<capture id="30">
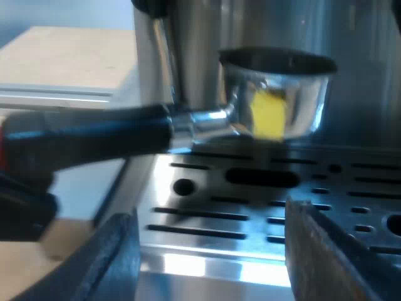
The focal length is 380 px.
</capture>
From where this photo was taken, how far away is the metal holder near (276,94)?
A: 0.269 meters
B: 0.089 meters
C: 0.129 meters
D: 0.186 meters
D
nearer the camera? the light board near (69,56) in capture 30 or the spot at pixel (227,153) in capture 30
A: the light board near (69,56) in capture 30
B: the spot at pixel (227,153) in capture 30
B
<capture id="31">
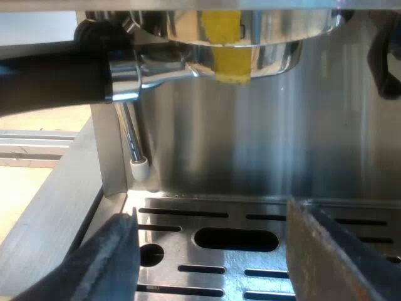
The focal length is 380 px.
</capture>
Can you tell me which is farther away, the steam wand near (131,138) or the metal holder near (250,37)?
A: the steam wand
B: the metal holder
A
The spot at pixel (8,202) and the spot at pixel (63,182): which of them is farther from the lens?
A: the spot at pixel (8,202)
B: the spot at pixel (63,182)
A
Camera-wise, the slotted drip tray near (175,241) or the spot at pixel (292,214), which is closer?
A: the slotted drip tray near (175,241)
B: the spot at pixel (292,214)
B
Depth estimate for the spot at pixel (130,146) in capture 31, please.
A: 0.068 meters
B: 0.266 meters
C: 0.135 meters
B
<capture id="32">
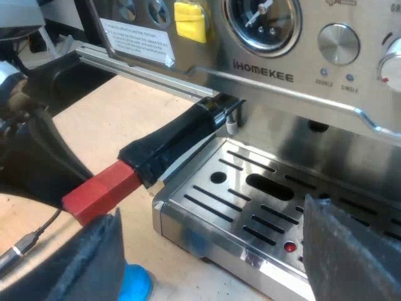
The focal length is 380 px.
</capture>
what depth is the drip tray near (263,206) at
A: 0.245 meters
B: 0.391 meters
B
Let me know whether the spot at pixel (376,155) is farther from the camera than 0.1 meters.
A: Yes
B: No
A
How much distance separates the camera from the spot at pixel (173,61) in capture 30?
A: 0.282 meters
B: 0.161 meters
A
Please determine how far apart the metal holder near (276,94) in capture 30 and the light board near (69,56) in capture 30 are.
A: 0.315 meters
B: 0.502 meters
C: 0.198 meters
B
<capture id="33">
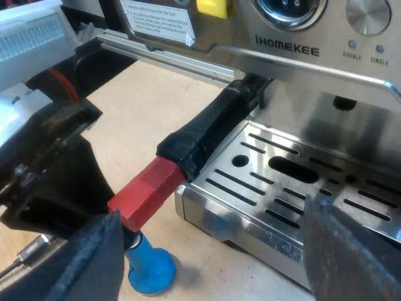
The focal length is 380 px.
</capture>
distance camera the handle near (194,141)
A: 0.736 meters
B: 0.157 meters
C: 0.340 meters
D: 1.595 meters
C
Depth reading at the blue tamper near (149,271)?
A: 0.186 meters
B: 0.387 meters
B
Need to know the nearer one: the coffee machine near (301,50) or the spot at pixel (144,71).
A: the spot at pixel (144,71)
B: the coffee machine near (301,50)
B
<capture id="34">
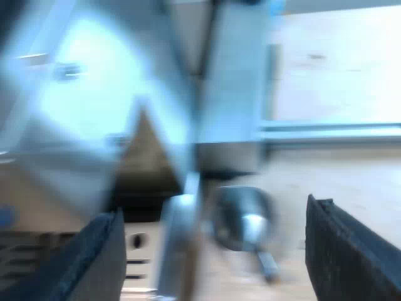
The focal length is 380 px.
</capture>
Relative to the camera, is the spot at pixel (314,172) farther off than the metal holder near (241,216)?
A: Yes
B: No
A
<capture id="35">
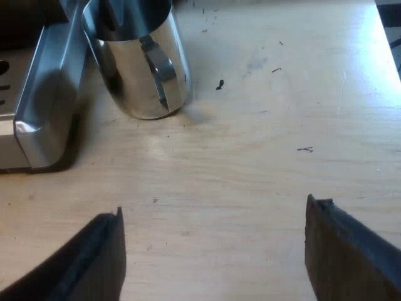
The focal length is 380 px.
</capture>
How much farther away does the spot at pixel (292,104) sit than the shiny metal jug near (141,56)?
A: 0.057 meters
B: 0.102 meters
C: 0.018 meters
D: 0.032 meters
A
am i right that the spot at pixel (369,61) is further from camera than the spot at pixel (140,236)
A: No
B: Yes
B
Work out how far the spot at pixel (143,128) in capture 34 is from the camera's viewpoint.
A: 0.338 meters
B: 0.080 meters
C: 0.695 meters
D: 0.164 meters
A
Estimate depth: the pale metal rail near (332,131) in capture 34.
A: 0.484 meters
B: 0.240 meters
A
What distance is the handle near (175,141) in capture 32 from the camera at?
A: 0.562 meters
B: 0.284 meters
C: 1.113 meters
B
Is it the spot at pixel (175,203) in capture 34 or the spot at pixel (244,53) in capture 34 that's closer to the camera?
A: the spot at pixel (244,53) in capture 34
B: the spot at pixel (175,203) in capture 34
B
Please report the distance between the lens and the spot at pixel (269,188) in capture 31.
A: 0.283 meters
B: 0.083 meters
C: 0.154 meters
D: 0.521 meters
A
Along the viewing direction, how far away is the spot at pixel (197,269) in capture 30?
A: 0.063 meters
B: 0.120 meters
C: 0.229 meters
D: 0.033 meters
C
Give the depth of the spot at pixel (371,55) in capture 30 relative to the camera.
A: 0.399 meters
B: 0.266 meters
B
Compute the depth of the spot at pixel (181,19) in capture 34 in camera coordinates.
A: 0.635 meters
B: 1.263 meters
A
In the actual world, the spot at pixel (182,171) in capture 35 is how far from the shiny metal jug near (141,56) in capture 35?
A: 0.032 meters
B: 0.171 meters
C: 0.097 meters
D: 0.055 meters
C
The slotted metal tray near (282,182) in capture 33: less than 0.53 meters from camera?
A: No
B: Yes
B
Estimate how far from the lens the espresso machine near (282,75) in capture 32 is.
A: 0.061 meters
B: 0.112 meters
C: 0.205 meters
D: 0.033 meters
C
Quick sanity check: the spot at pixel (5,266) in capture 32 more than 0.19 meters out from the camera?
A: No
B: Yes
B
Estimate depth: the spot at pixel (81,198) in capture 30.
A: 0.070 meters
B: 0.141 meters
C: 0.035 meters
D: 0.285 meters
D
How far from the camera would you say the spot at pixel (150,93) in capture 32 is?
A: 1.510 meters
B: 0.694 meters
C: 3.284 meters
B
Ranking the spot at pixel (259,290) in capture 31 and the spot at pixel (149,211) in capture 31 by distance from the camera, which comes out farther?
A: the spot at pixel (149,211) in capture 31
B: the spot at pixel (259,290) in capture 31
A
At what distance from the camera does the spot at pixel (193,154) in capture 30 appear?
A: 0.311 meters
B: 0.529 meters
A
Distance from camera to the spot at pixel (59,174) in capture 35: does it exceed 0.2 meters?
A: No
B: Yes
B
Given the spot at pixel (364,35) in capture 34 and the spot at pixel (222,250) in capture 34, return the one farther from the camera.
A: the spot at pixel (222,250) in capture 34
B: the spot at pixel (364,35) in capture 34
B
